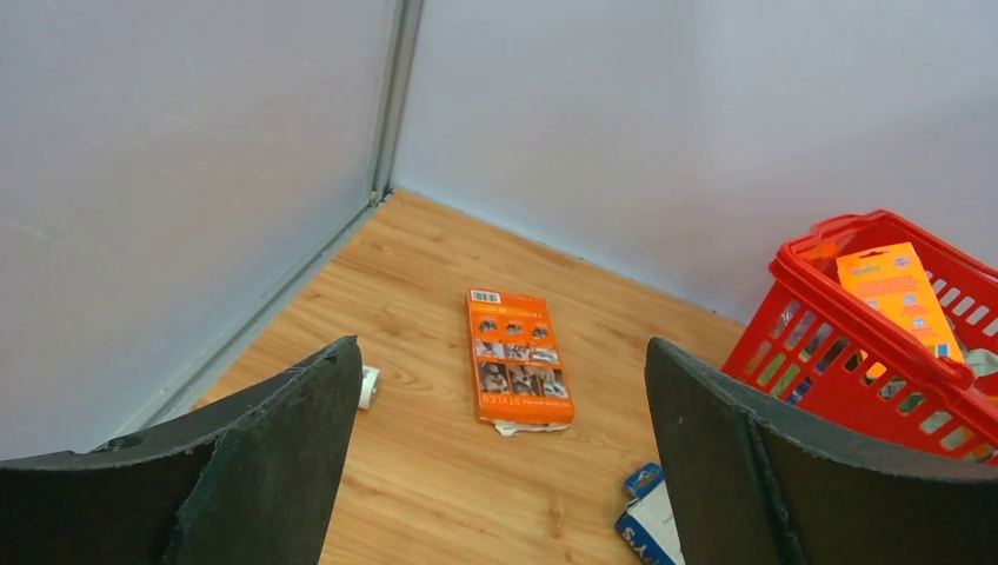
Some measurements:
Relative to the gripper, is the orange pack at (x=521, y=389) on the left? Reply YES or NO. NO
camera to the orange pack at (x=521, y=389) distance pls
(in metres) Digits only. 0.512
